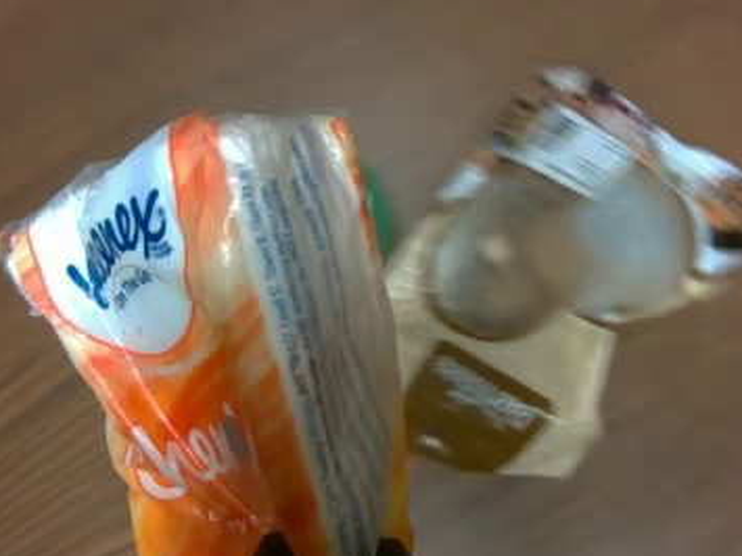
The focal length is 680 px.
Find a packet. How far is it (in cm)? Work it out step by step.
Location: (594, 228)
Opposite edges: (421, 451), (669, 135)
Size in the image = √((669 − 421)² + (451 − 135)²) = 402 px
True size ≈ 20.4 cm
Depth = focal length × true size ÷ size in the image = 680 × 20.4 ÷ 402 = 34.5 cm
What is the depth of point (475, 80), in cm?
39.0
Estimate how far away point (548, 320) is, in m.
0.344
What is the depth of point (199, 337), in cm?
8.4
